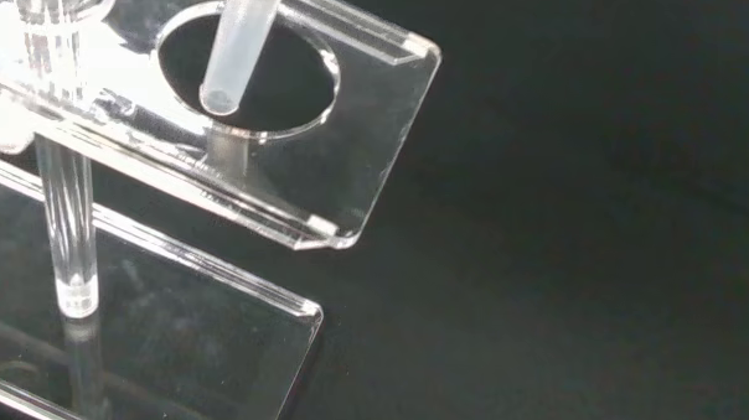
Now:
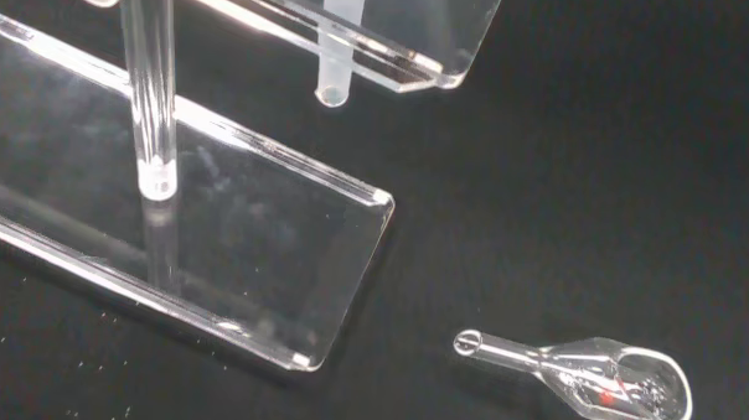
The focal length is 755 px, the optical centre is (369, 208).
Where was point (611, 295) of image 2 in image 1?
[540, 403]
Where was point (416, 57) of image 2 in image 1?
[310, 219]
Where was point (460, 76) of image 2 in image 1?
[353, 236]
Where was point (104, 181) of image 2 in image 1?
[23, 298]
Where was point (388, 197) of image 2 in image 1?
[317, 308]
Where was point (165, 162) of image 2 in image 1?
[85, 280]
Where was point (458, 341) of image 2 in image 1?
out of view
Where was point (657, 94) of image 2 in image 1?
[582, 198]
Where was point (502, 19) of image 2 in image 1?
[433, 125]
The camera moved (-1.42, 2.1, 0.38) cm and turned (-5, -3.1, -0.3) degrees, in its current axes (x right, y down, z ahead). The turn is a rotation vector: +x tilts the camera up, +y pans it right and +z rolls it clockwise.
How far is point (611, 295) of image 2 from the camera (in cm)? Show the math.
Match in image 1: (540, 403)
Lens distortion: small
With the camera's turn undone = (540, 403) rotated by (5, 3.1, 0.3) degrees = (579, 337)
Disparity in y = 337 − 295 = 42 px
Pixels from centre = 337 − 208 = 129 px
Depth = (focal length × move down − pixels from centre × move ahead) ÷ disparity = (755 × 2.1 − 129 × 0.38) ÷ 42 = (1585.5 − 49.02) ÷ 42 = 1536.48 ÷ 42 = 36.6 cm
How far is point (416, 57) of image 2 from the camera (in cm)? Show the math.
Match in image 1: (310, 219)
Lens distortion: small
With the camera's turn undone = (310, 219) rotated by (5, 3.1, 0.3) degrees = (351, 153)
Disparity in y = 153 − 57 = 96 px
Pixels from centre = 153 − 208 = -55 px
Depth = (focal length × move down − pixels from centre × move ahead) ÷ disparity = (755 × 2.1 − (-55) × 0.38) ÷ 96 = (1585.5 − (-20.9)) ÷ 96 = 1606.4 ÷ 96 = 16.7 cm
